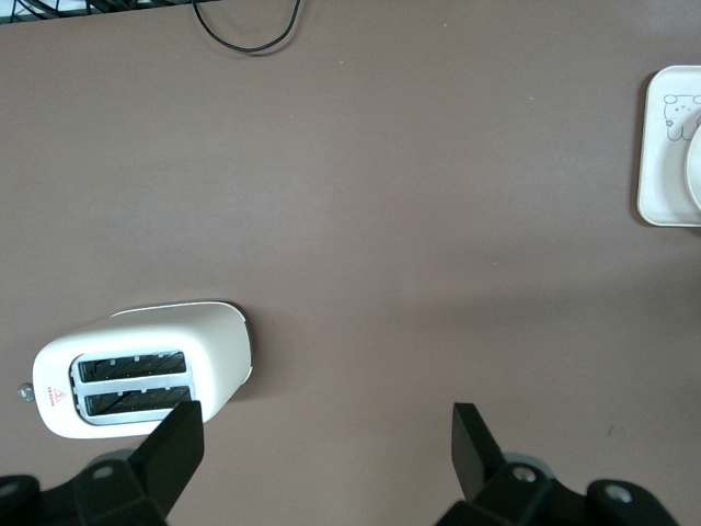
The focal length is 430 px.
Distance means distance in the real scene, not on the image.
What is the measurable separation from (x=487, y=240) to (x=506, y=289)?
7.8 centimetres

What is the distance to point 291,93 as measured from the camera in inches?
23.98

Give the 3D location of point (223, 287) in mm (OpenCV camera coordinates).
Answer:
(-193, 30, 632)

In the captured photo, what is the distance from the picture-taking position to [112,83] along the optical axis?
0.613 metres

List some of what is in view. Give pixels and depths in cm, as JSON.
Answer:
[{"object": "tray", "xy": [659, 181], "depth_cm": 60.1}]

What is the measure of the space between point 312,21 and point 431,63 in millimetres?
179

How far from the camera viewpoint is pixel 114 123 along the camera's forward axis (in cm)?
61.7

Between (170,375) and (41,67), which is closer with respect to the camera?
(170,375)

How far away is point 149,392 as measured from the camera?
1.729 ft

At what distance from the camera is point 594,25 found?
0.594 meters

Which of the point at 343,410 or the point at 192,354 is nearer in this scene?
the point at 192,354

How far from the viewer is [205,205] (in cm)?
62.3

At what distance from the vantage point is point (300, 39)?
0.604m

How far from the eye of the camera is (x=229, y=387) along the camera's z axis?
0.543 meters

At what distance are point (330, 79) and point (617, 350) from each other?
57.9 cm

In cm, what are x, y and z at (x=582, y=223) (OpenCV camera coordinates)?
(33.2, -6.5, 61.4)

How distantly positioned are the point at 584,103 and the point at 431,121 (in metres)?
0.220
